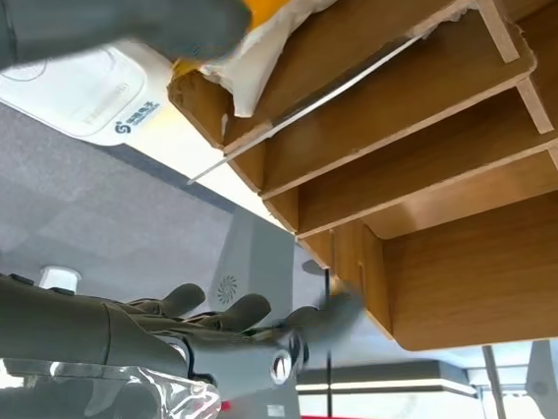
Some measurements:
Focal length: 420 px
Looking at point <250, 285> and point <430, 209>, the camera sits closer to point <430, 209>.
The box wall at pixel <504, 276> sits 19 centimetres from the camera.
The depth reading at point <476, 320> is 19 centimetres.
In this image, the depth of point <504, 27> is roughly 11 centimetres.
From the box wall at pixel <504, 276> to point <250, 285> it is 99 centimetres.
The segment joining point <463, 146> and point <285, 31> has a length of 7 centimetres.
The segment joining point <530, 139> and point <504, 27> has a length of 4 centimetres.
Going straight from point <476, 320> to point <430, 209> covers 5 centimetres.
